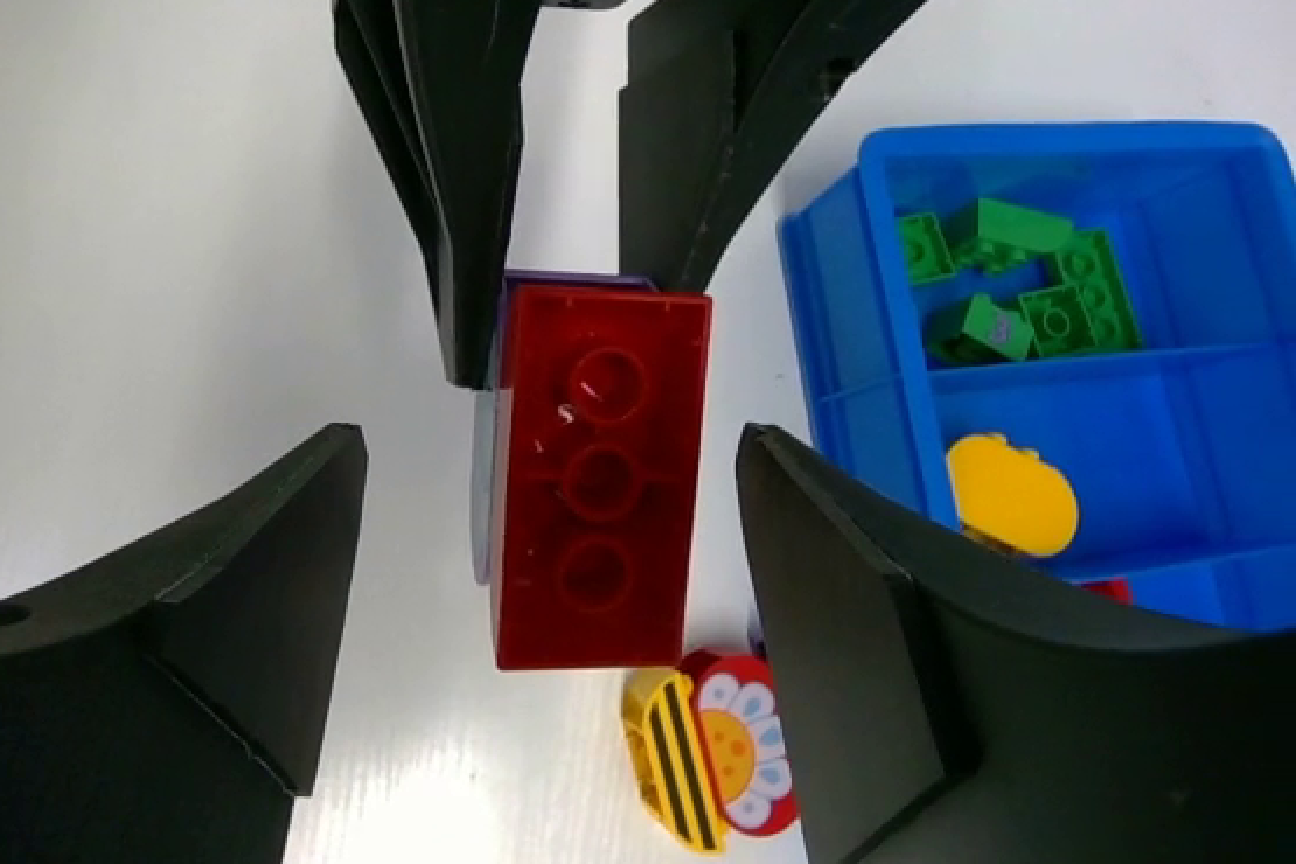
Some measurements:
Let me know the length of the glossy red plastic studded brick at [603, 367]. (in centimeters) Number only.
6.3
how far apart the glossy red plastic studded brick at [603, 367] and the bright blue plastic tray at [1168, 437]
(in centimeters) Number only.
39.7
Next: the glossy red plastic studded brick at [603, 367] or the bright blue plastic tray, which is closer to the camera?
glossy red plastic studded brick
